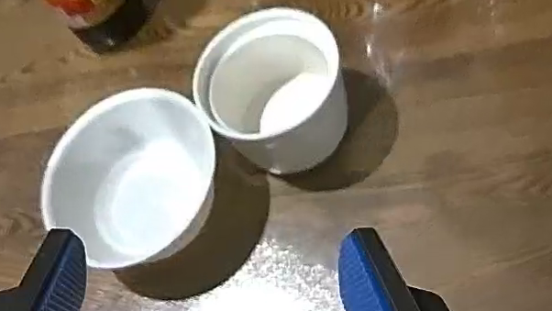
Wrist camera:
Suppose the image is cut in two down the middle and only the right piece is saved. Is the white bowl at pixel (129, 176) in the saved piece? -> no
Would a gripper nudging the white bowl at pixel (129, 176) straight to the image's closest side edge push it left or right? -> left
